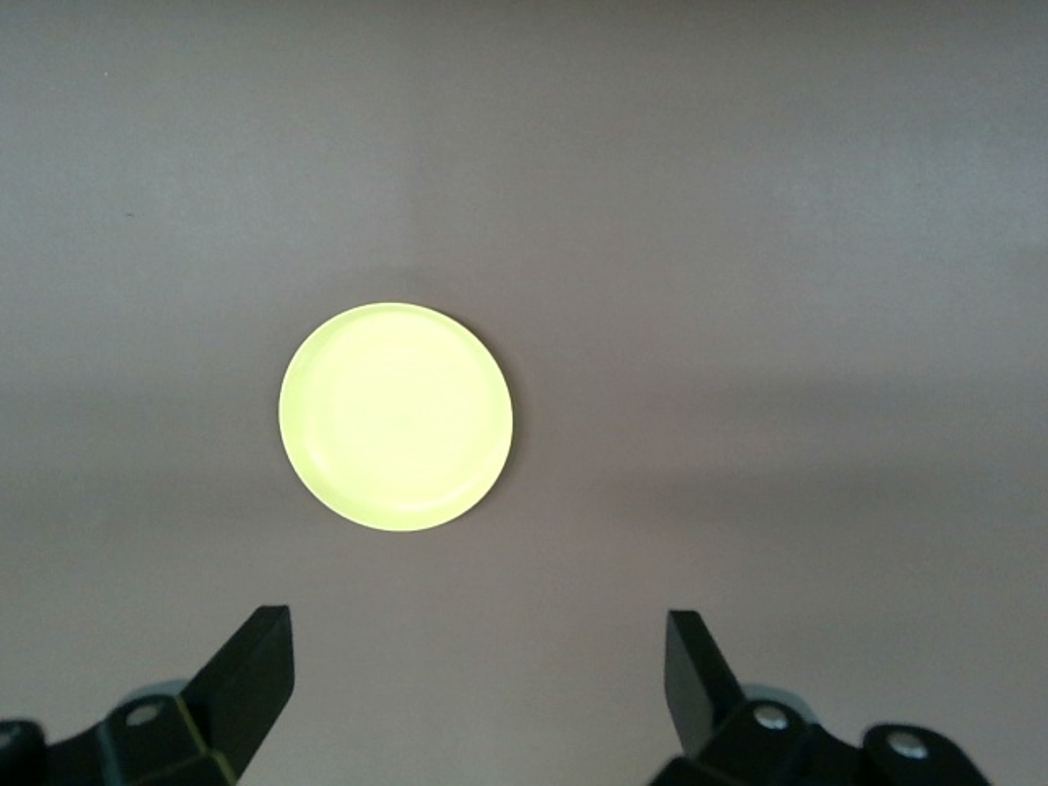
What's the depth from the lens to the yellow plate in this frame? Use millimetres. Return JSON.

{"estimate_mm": 512}

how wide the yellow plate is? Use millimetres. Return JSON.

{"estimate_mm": 186}

